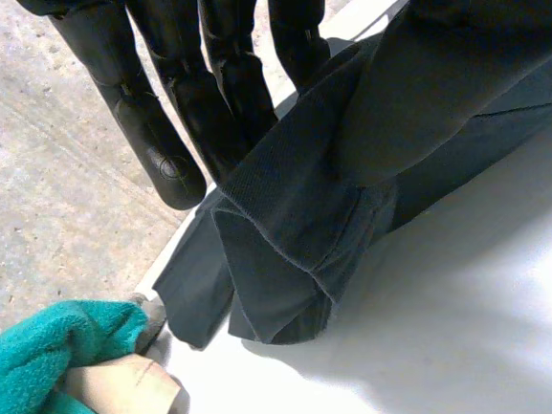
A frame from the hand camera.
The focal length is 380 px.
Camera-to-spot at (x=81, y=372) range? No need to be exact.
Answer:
~295 millimetres
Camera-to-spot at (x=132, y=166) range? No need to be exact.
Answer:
~687 millimetres
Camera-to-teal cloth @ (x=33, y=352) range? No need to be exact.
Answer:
~268 millimetres
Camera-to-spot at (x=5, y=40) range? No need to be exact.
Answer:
~597 millimetres
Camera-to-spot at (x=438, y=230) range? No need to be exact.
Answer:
~228 millimetres
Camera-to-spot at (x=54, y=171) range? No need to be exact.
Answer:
~626 millimetres
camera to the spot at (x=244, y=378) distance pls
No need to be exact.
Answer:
~271 millimetres
